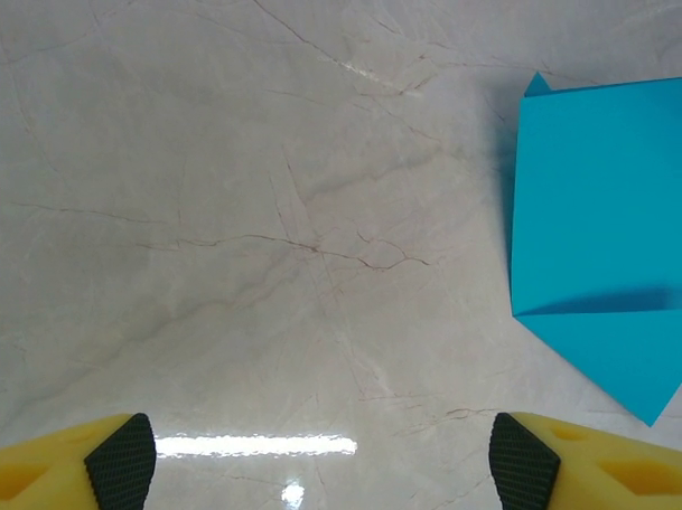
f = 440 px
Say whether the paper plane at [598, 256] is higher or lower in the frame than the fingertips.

Higher.

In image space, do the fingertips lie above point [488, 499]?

Yes.

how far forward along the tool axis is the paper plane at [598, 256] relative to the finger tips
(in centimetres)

Around 11.1 centimetres.

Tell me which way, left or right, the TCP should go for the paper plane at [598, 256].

Right.

